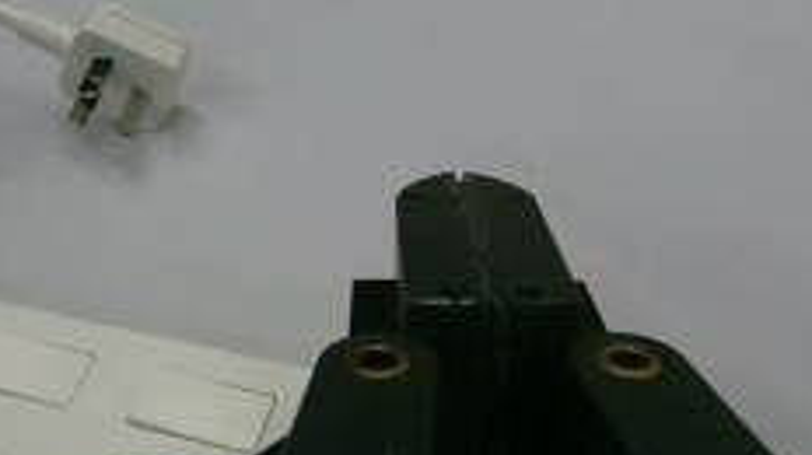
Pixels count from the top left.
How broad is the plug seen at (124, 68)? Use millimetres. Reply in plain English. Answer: To fit around the plug seen at (124, 68), the fingers should spread 35 mm.
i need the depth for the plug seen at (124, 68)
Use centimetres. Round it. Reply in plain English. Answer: The z-distance from the camera to the plug seen at (124, 68) is 24 cm.
